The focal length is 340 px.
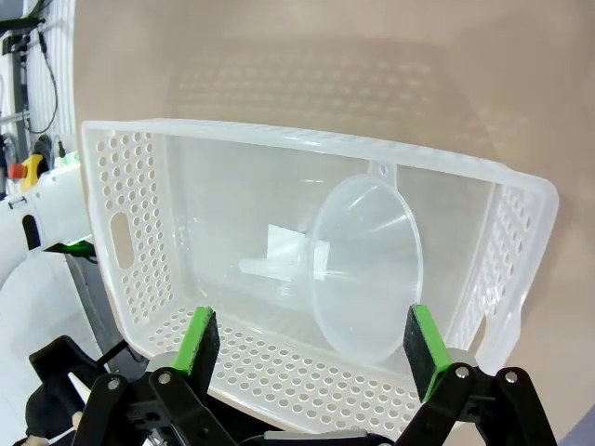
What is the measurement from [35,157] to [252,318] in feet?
2.251

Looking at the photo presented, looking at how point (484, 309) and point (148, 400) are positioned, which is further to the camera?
point (484, 309)

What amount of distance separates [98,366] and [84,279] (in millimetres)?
821

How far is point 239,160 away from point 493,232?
0.603ft

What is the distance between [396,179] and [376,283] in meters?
0.079

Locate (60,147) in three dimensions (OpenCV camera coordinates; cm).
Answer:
(-44.5, -15.1, 50.5)

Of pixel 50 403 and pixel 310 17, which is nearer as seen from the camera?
pixel 310 17

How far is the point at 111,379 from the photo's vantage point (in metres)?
0.087

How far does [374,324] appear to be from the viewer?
0.254 m

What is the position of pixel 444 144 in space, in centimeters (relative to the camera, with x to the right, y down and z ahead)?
(8.6, -5.0, 18.3)

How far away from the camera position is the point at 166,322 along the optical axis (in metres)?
0.313

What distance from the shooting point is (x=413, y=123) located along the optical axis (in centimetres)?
18.6

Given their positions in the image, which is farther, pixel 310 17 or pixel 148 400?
pixel 310 17

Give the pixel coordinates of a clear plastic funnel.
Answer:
[365,268]

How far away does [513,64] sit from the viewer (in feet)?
0.479

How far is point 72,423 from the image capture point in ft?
5.044

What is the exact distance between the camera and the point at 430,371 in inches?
3.98

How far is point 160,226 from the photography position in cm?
30.0
